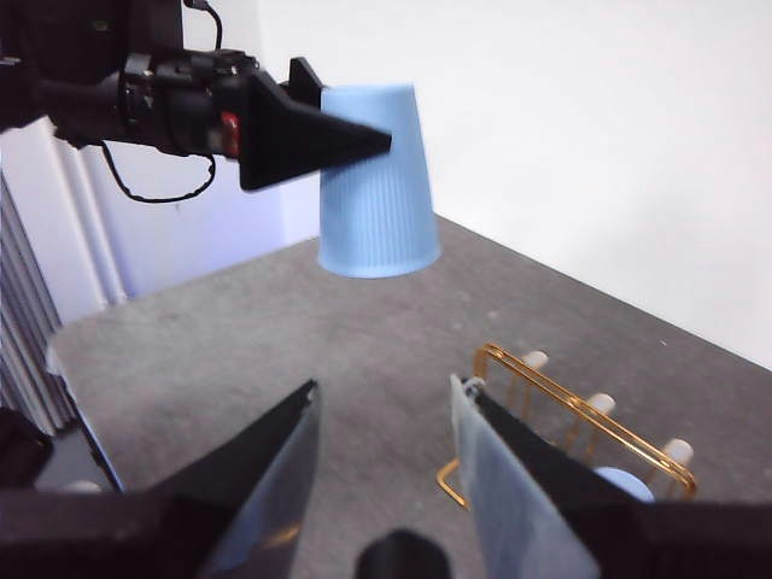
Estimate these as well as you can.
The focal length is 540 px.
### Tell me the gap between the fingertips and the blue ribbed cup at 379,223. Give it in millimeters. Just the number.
202

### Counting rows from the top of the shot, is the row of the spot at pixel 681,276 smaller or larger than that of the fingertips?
smaller

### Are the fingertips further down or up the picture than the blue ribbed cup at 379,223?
down

